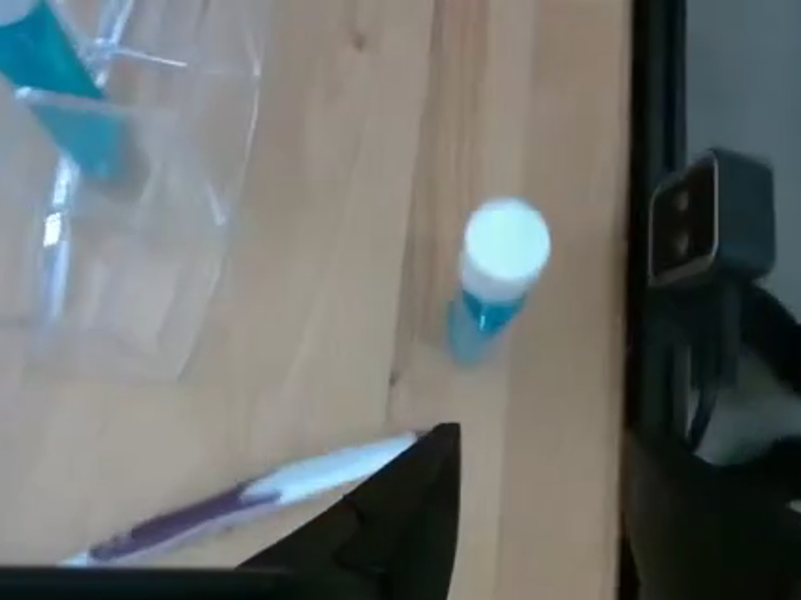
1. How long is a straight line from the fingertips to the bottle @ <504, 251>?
Close to 74 millimetres.
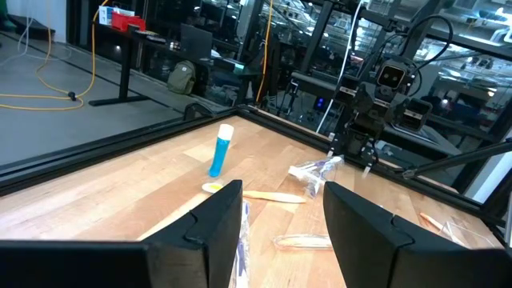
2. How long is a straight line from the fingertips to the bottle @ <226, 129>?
Close to 329 millimetres.
